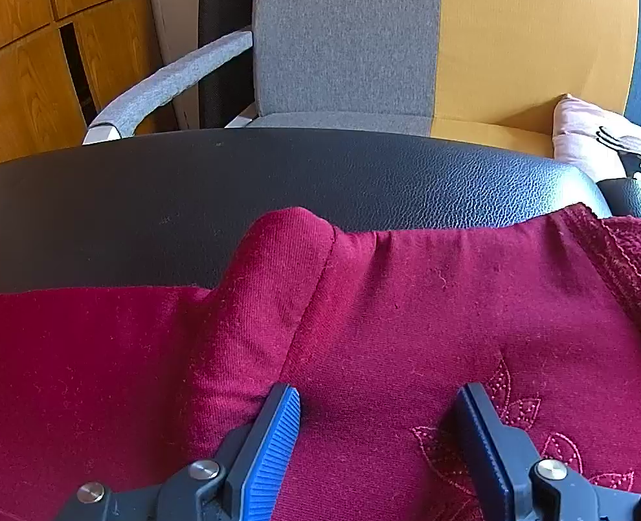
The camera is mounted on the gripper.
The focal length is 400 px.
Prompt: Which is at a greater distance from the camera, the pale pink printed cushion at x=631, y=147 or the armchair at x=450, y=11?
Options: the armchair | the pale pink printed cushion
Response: the armchair

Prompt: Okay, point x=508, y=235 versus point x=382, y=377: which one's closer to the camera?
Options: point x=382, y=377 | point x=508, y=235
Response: point x=382, y=377

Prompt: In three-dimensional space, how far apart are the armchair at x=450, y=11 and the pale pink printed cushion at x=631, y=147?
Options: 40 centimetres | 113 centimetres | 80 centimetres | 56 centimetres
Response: 40 centimetres

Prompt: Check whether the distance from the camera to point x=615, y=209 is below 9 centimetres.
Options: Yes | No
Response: No

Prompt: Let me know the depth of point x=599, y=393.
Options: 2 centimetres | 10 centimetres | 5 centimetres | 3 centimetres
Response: 10 centimetres

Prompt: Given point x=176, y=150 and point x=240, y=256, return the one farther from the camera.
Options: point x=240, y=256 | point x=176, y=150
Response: point x=176, y=150

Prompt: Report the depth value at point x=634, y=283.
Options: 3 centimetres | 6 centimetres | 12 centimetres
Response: 12 centimetres

